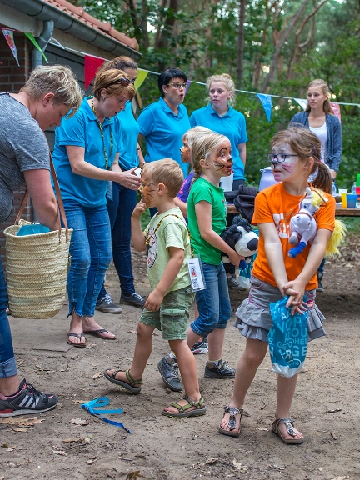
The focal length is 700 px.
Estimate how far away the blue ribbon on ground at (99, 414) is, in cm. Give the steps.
Edges: (81, 403), (131, 432)
Physical size: about 30.1 cm
Size in the image = sqrt((131 - 81)^2 + (432 - 403)^2) = 58 px
Depth = focal length * physical size / size in the image = 700 * 30.1 / 58 = 363.3 cm
